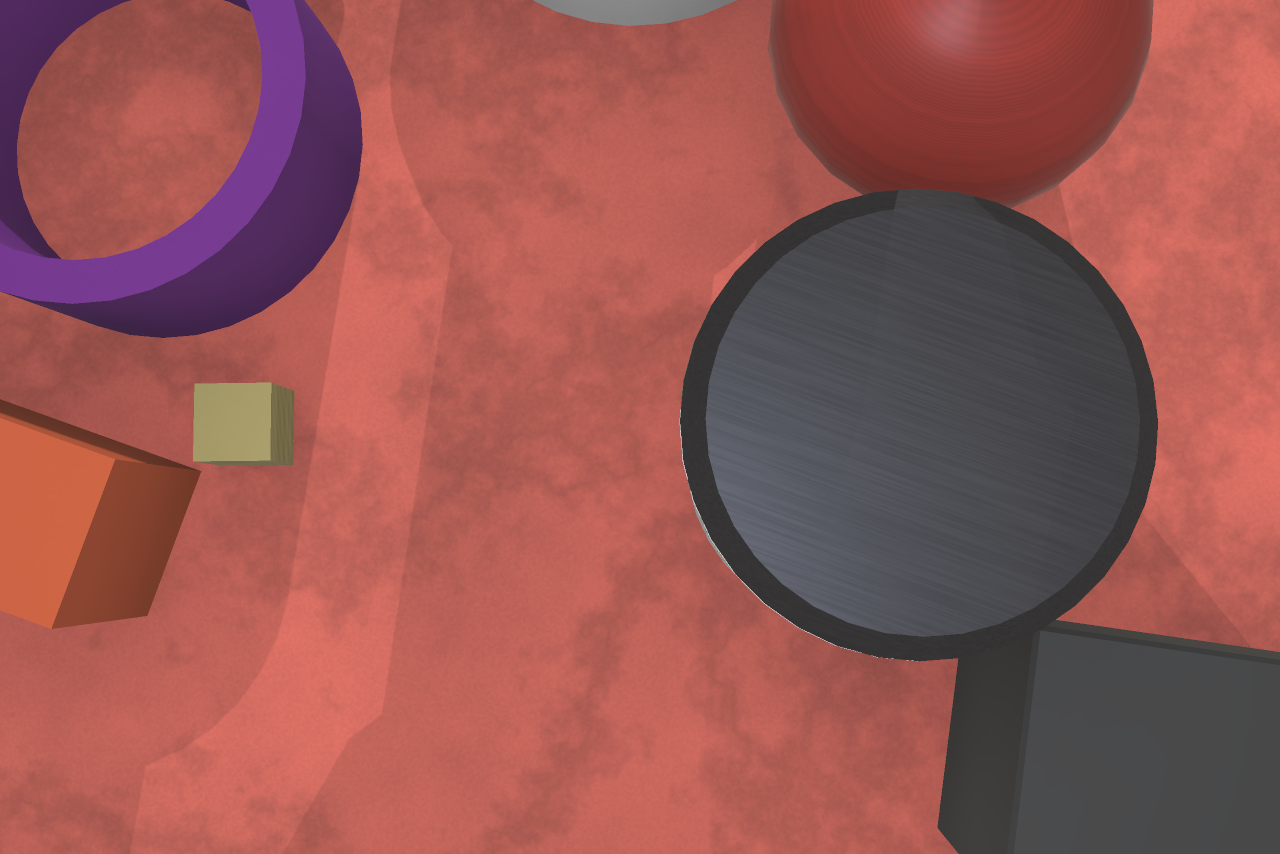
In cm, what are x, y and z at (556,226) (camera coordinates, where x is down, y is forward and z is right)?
(-4.8, 32.9, -2.0)

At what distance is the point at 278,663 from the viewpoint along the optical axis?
0.323 meters

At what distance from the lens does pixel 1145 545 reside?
0.316m

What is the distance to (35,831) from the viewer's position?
0.322m

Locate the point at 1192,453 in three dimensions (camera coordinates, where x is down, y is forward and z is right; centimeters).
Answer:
(0.6, 31.8, 12.7)

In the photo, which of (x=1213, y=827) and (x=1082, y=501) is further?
(x=1213, y=827)

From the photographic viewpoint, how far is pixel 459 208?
1.083 feet

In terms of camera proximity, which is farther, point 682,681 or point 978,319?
point 682,681

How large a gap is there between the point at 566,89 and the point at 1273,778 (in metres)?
0.212

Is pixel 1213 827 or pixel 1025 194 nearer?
pixel 1213 827

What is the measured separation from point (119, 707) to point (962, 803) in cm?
19.3

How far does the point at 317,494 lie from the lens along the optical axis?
32.6 centimetres

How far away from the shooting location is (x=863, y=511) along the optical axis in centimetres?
21.1

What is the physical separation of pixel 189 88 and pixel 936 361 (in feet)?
0.692

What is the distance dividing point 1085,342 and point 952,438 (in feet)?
0.083

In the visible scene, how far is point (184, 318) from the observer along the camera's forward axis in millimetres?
312

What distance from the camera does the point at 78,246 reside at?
0.334 m
